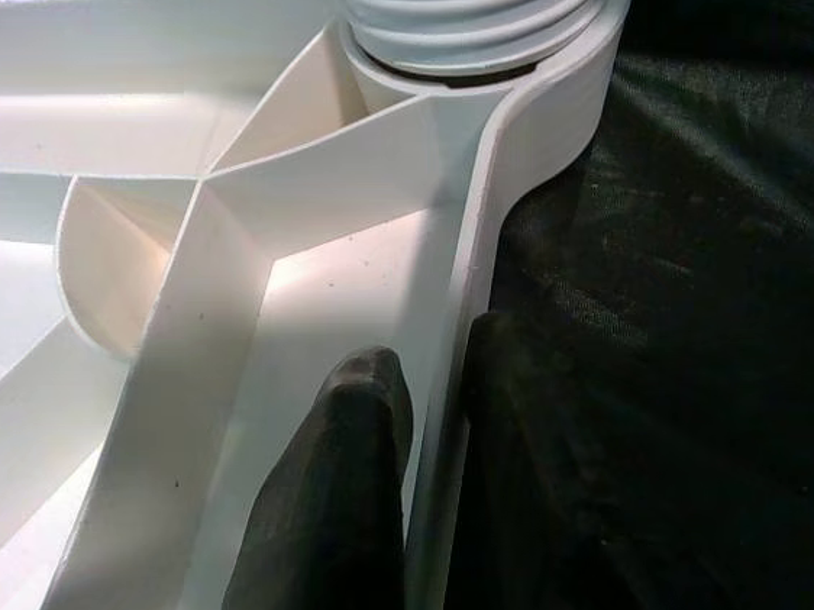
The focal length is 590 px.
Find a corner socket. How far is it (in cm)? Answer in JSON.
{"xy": [477, 7], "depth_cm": 9.9}
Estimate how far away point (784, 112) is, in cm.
12.8
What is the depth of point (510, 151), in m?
0.113
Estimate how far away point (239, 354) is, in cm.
14.3
